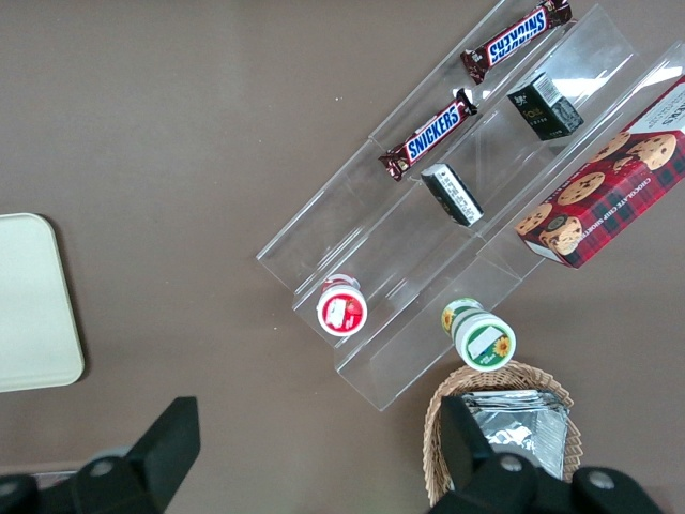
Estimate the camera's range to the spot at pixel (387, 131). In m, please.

I'd say 0.578 m.

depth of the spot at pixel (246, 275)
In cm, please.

Around 61.1 cm.

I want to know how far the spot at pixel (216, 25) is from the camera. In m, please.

Estimated at 0.551 m.

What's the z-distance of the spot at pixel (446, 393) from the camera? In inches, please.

Approximately 23.8 in.

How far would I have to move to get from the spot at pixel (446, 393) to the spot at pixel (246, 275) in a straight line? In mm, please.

Approximately 332 mm.

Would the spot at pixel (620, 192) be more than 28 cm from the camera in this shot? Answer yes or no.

yes

